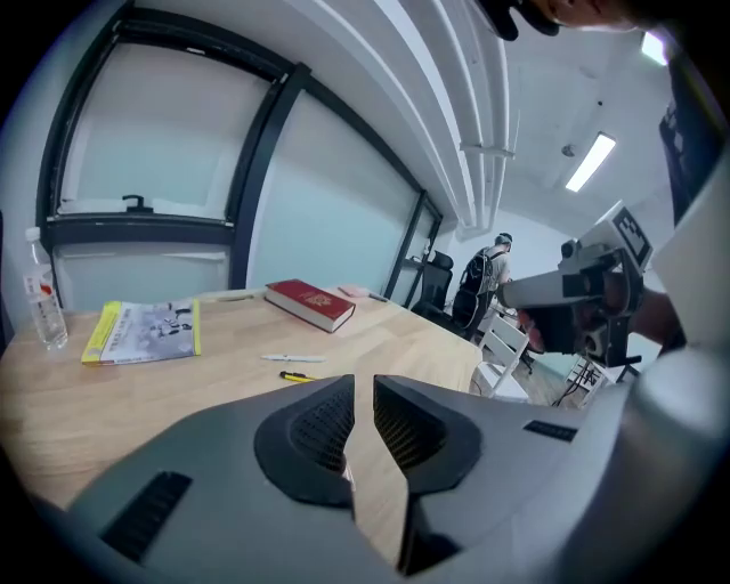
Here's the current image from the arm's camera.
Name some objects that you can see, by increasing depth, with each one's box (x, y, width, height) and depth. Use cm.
1. red hardcover book: [265, 279, 90, 54], 49.9 cm
2. white folding chair: [474, 311, 55, 92], 90.1 cm
3. black office chair: [413, 251, 41, 63], 195.6 cm

